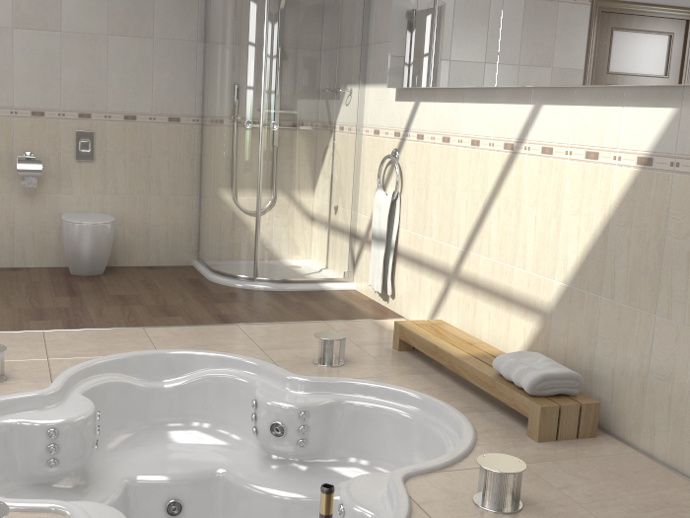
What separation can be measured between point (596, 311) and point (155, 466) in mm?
1952

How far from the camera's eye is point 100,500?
3.39 metres

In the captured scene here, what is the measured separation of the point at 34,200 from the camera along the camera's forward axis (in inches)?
228

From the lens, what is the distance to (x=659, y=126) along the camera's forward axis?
10.3 feet

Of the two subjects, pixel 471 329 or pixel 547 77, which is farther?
pixel 471 329

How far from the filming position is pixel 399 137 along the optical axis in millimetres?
5122

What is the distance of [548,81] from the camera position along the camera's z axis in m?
3.61

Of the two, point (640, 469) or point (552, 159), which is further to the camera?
point (552, 159)

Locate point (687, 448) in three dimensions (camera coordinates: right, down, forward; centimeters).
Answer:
(116, 64, 303)

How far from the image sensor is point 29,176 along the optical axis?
5613 millimetres

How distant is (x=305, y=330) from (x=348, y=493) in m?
1.89

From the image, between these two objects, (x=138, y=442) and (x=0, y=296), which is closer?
(x=138, y=442)

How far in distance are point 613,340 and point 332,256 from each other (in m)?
2.60

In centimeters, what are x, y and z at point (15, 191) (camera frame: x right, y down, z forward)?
(-220, -45, 574)

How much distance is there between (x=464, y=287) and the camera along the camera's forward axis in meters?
4.43

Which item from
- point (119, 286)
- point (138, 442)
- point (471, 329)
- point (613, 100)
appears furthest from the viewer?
point (119, 286)

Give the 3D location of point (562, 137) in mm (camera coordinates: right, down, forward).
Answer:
(895, -500, 3666)

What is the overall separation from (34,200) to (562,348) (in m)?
3.74

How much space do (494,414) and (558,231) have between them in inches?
32.0

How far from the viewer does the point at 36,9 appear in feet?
18.3

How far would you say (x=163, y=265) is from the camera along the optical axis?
6.19 m

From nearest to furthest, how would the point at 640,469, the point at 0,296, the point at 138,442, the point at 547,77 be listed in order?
the point at 640,469
the point at 547,77
the point at 138,442
the point at 0,296

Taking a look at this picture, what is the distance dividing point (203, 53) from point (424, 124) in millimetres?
1978
